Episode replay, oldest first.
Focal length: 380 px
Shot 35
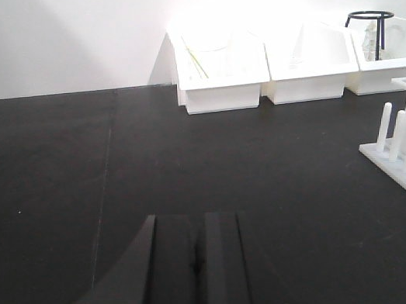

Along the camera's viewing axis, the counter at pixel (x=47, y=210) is 43.9 cm out.
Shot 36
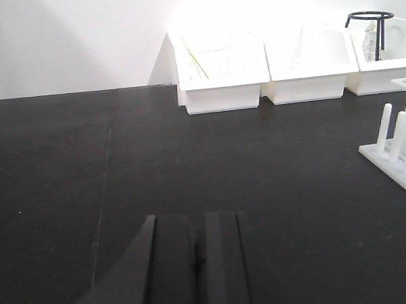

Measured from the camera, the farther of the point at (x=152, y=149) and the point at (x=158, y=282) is the point at (x=152, y=149).
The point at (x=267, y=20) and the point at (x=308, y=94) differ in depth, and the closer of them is the point at (x=308, y=94).
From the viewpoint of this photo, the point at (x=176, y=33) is 77.6 cm away.
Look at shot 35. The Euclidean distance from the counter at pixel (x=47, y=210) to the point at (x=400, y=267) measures 36.5 cm.
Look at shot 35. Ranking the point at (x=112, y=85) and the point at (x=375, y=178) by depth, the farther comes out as the point at (x=112, y=85).
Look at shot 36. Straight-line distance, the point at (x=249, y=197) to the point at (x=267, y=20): 52.6 cm.
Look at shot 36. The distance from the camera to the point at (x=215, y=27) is 81.2 cm.
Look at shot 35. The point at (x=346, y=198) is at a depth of 42.7 cm.
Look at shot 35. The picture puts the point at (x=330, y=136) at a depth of 56.7 cm.
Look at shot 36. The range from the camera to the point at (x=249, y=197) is 44.2 cm.
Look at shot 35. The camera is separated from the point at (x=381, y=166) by 47.8 cm.
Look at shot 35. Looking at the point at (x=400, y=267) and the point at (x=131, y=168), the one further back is the point at (x=131, y=168).
